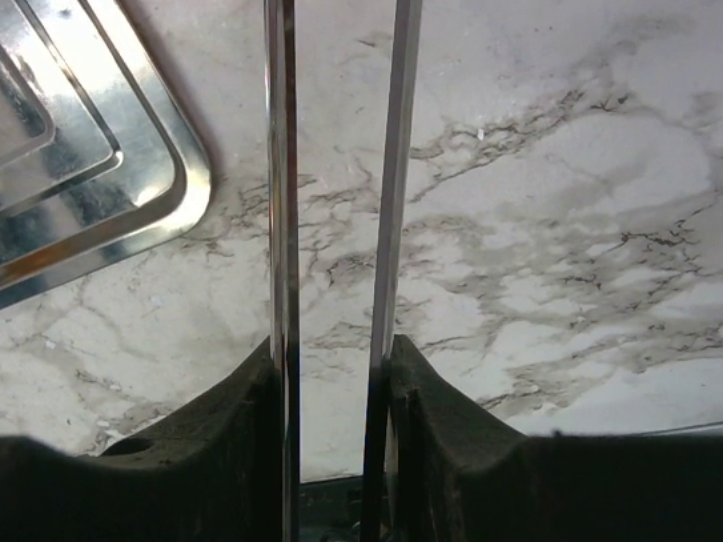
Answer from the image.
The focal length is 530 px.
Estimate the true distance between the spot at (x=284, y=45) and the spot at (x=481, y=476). 0.215m.
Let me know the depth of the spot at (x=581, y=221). 0.250m.
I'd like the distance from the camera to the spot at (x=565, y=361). 0.293m.
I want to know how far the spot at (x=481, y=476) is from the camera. 0.042m.
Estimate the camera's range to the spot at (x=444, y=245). 0.262m.
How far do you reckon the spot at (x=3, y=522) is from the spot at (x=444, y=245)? 0.242m.
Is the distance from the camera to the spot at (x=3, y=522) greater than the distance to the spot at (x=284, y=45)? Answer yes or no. No.
